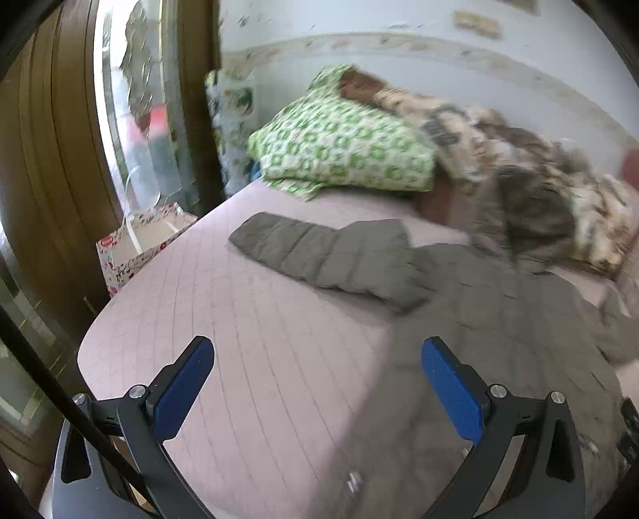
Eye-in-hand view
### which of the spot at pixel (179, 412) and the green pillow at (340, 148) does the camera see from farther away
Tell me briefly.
The green pillow at (340, 148) is the more distant one.

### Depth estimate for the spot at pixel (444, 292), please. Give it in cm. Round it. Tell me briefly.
Its depth is about 36 cm.

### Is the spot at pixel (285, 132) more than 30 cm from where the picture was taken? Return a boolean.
true

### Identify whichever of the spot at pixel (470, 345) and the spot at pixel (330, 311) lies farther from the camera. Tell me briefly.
The spot at pixel (330, 311) is more distant.

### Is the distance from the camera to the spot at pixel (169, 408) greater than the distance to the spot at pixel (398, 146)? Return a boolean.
false

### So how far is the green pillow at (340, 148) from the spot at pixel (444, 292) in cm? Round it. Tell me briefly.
My estimate is 43 cm.

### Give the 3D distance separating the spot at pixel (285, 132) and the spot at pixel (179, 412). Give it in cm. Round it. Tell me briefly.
Roughly 73 cm in a straight line.

